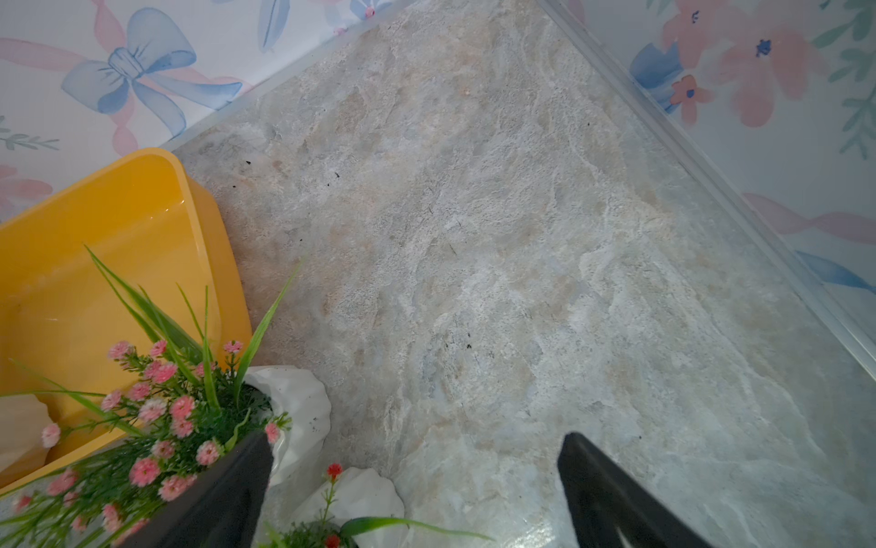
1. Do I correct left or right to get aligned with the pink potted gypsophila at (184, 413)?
Left.
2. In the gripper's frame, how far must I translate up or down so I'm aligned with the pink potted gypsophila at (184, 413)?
Down by 4.6 centimetres.
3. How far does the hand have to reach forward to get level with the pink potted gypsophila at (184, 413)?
About 5.1 centimetres.
